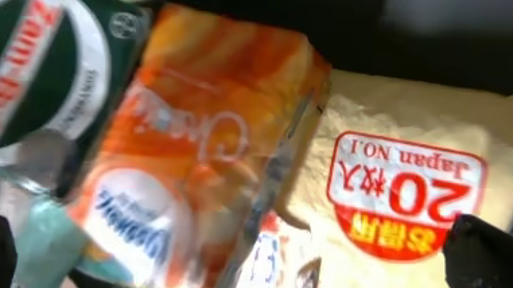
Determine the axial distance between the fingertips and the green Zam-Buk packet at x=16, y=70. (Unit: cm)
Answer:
5.0 cm
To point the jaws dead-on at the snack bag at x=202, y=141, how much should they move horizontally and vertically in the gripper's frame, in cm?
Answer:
left by 0.5 cm; up by 0.8 cm
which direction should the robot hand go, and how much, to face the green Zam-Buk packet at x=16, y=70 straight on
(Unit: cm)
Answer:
left by 6.2 cm; up by 1.8 cm
